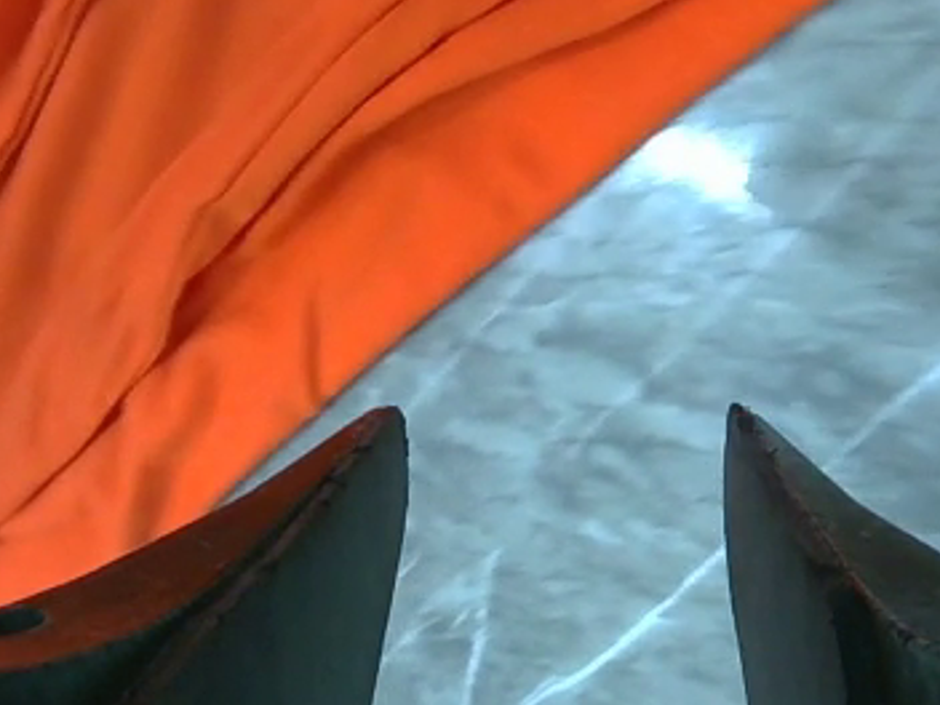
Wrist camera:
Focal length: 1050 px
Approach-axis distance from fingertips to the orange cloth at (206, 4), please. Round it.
13 cm.
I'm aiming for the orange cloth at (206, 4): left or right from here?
Left.
